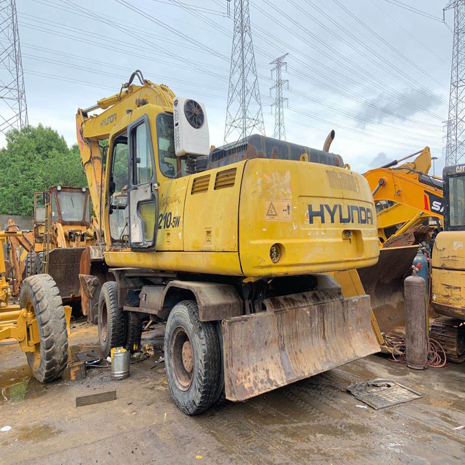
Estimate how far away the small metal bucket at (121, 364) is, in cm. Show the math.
Edge pixels: (120, 347), (119, 380)
True span: about 39.6 cm
Apparent span = sqrt((120 - 119)^2 + (380 - 347)^2) = 33 px
Focal length: about 380 px
Depth = focal length * true span / apparent span = 380 * 39.6 / 33 = 456.0 cm
